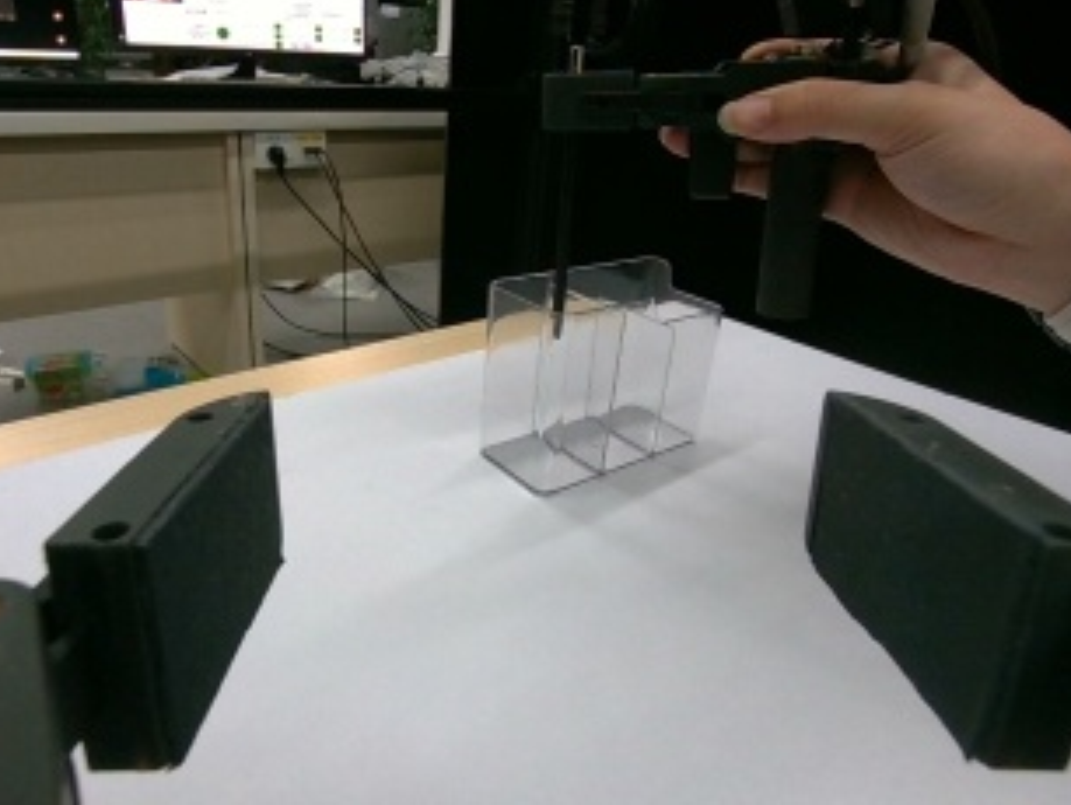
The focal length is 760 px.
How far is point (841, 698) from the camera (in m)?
0.285
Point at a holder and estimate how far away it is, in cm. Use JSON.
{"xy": [596, 372], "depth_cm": 38.6}
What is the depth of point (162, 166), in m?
1.509
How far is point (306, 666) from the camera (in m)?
0.282
